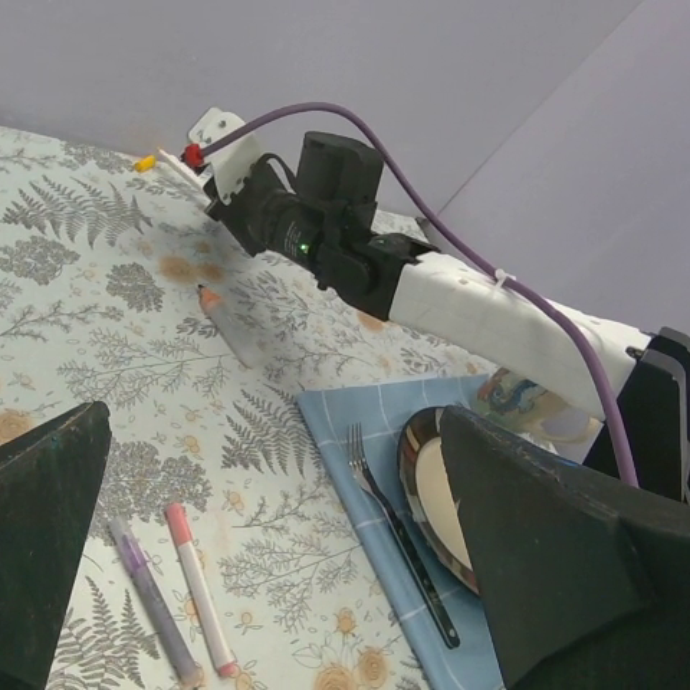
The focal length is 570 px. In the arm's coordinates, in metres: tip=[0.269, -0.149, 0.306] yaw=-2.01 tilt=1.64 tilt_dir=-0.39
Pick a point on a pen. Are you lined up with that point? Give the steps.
Pen: pixel (170, 647)
Spot straight below the gripper: (23, 674)
Error right in the picture ≈ 0.084 m
Error up in the picture ≈ 0.027 m
Picture right, in the arm's axes = (cos(yaw), sin(yaw)) = (cos(-2.01), sin(-2.01)) = (-0.425, -0.905)
Picture up, in the arm's axes = (-sin(yaw), cos(yaw)) = (0.905, -0.425)
Move = error right · picture right + error up · picture up = 0.084 · (-0.425, -0.905) + 0.027 · (0.905, -0.425) = (-0.011, -0.087) m
New position = tip + move = (0.269, -0.149) + (-0.011, -0.087) = (0.258, -0.236) m
Length of the move = √((-0.011)² + (-0.087)²) = 0.088 m
Lined up (within 0.02 m)? 0.088 ≥ 0.02, so no
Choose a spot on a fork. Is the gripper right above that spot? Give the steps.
Fork: pixel (355, 437)
Spot straight below the gripper: (23, 674)
Error right in the picture ≈ 0.245 m
Error up in the picture ≈ 0.247 m
Picture right, in the arm's axes = (cos(yaw), sin(yaw)) = (cos(-2.01), sin(-2.01)) = (-0.425, -0.905)
Picture up, in the arm's axes = (-sin(yaw), cos(yaw)) = (0.905, -0.425)
Move = error right · picture right + error up · picture up = 0.245 · (-0.425, -0.905) + 0.247 · (0.905, -0.425) = (0.119, -0.327) m
New position = tip + move = (0.269, -0.149) + (0.119, -0.327) = (0.388, -0.476) m
Length of the move = √(0.119² + (-0.327)²) = 0.348 m
Lined up (within 0.02 m)? 0.348 ≥ 0.02, so no
